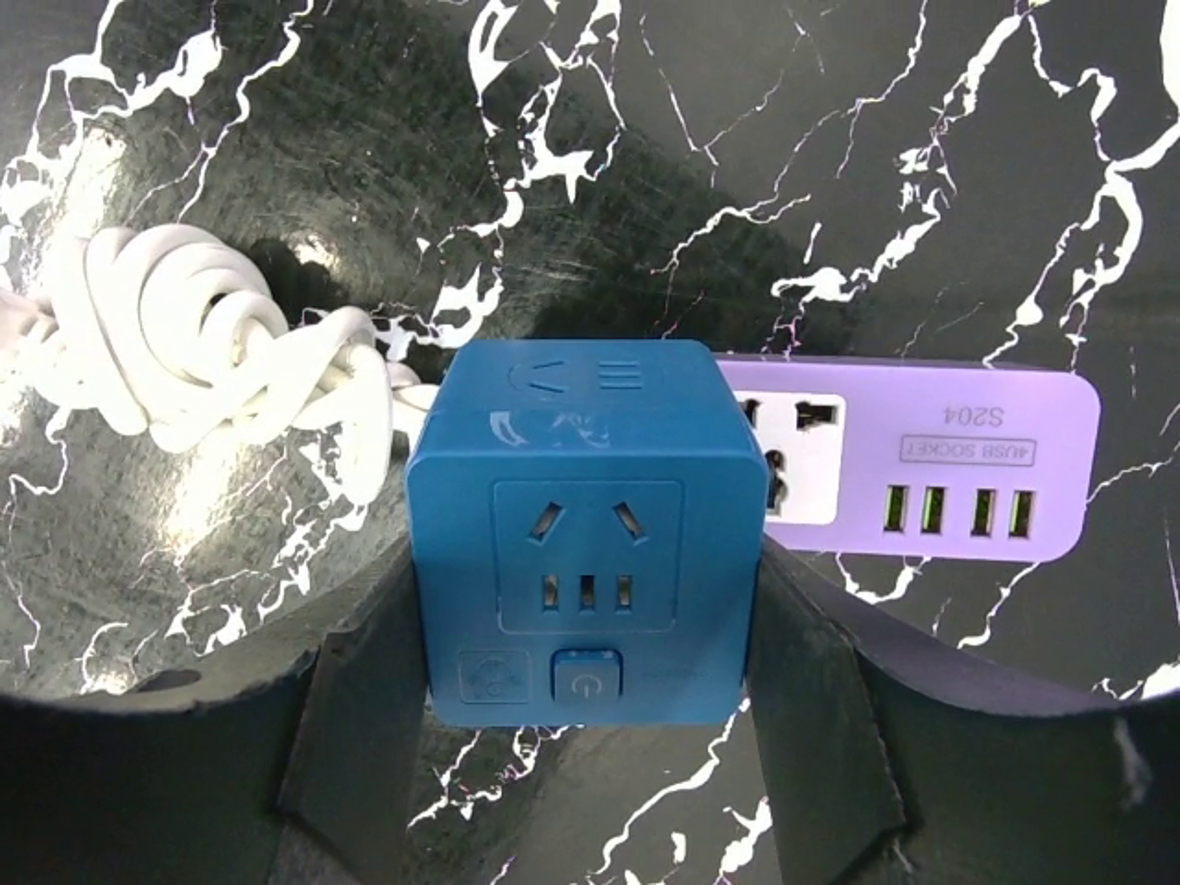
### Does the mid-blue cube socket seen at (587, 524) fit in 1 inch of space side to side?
no

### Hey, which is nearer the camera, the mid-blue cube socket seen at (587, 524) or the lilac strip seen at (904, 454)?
the mid-blue cube socket

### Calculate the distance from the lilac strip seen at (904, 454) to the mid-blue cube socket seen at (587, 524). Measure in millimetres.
about 101 millimetres

